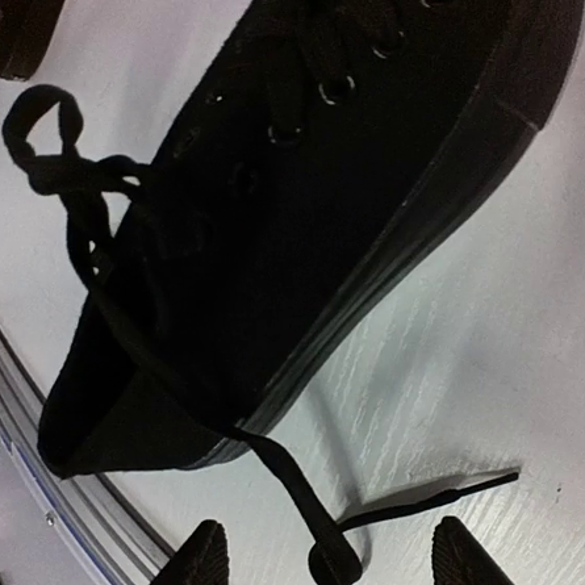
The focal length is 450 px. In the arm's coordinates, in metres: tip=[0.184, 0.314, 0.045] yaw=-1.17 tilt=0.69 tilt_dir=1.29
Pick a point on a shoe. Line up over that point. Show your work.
Shoe: at (354, 124)
Spot straight below the gripper: (422, 465)
Gap right in the image: about -0.001 m
Gap up in the image: about 0.094 m
Image right, in the arm's axes = (cos(yaw), sin(yaw)) = (cos(-1.17), sin(-1.17)) = (0.390, -0.921)
Image up, in the arm's axes = (-sin(yaw), cos(yaw)) = (0.921, 0.390)
Move = gap right * image right + gap up * image up = -0.001 * (0.390, -0.921) + 0.094 * (0.921, 0.390) = (0.086, 0.038) m
Target = tip + move = (0.184, 0.314) + (0.086, 0.038) = (0.270, 0.352) m
Distance to move = sqrt(0.086^2 + 0.038^2) = 0.094 m
Lined up already (within 0.02 m)? 0.094 >= 0.02, so no
